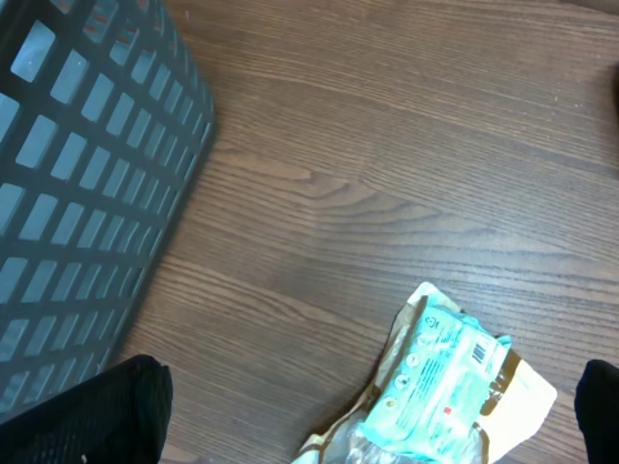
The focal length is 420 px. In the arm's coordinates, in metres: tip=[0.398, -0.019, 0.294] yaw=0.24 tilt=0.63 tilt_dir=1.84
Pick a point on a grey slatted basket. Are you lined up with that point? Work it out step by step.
Grey slatted basket: at (84, 107)
Where the gripper would land, going straight down: (369, 325)
Error right in the image ≈ -0.157 m
Error up in the image ≈ 0.122 m
Image right, in the arm's axes = (cos(yaw), sin(yaw)) = (cos(0.24), sin(0.24)) = (0.971, 0.238)
Image up, in the arm's axes = (-sin(yaw), cos(yaw)) = (-0.238, 0.971)
Move = error right · image right + error up · image up = -0.157 · (0.971, 0.238) + 0.122 · (-0.238, 0.971) = (-0.181, 0.081) m
Goal = tip + move = (0.398, -0.019) + (-0.181, 0.081) = (0.217, 0.062) m
Length of the move = √((-0.181)² + 0.081²) = 0.198 m
Lined up (within 0.02 m)? 0.198 ≥ 0.02, so no
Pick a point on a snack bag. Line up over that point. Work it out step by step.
Snack bag: at (457, 400)
Where the gripper would land, going straight down: (369, 325)
Error right in the image ≈ 0.071 m
Error up in the image ≈ -0.055 m
Image right, in the arm's axes = (cos(yaw), sin(yaw)) = (cos(0.24), sin(0.24)) = (0.971, 0.238)
Image up, in the arm's axes = (-sin(yaw), cos(yaw)) = (-0.238, 0.971)
Move = error right · image right + error up · image up = 0.071 · (0.971, 0.238) + (-0.055) · (-0.238, 0.971) = (0.082, -0.037) m
Goal = tip + move = (0.398, -0.019) + (0.082, -0.037) = (0.480, -0.056) m
Length of the move = √(0.082² + (-0.037)²) = 0.090 m
Lined up before moving (within 0.02 m)? 0.090 ≥ 0.02, so no
